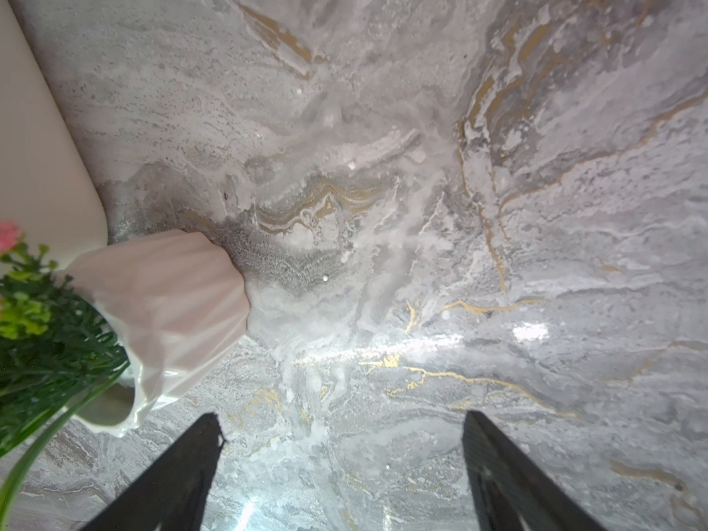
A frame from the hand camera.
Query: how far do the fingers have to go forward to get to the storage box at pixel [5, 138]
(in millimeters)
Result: around 116 millimeters
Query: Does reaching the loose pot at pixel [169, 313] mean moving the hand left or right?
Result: left
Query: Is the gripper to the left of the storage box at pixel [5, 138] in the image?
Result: nope
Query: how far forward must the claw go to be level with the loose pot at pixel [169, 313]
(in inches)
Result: around 2.3 inches
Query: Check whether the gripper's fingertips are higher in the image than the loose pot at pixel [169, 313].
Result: nope
